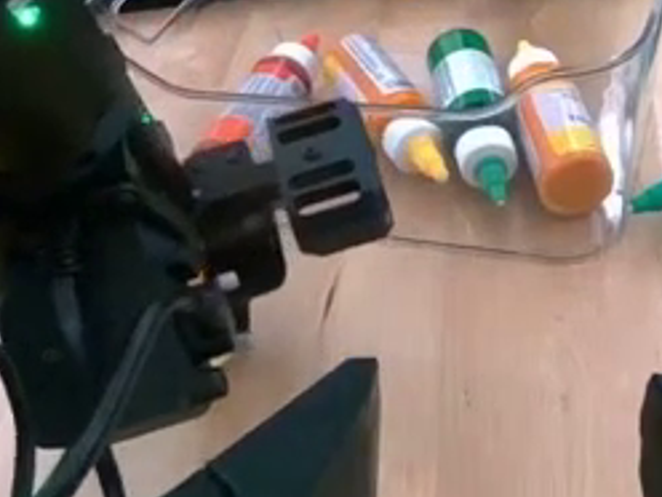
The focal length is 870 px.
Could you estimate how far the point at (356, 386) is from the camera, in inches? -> 3.7
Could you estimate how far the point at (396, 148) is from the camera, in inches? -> 16.3
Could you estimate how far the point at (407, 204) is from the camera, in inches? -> 16.7
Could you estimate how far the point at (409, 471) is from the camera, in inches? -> 12.6
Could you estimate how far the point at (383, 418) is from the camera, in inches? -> 13.3
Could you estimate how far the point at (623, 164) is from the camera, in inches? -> 16.1
